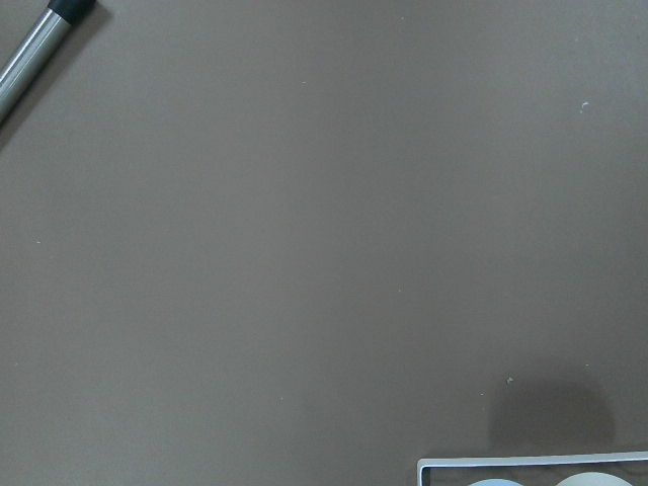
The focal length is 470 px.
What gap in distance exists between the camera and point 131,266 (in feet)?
1.462

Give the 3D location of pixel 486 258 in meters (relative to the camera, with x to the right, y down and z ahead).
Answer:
(0.150, 0.012, 0.435)

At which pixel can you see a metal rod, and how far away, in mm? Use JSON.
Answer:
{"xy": [35, 50], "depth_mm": 438}

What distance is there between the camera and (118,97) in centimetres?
45.0

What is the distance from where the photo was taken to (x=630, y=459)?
0.421 metres

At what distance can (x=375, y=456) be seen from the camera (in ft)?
1.423

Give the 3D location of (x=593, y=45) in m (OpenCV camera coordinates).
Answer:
(0.251, -0.187, 0.437)

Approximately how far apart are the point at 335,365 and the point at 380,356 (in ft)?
0.138

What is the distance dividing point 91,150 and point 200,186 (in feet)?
0.366

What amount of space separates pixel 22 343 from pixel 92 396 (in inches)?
3.32

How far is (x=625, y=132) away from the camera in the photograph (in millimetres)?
434

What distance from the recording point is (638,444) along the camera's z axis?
1.398 ft

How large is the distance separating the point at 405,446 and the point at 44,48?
501 mm

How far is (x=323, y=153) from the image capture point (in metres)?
0.443

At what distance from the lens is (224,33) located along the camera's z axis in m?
0.448
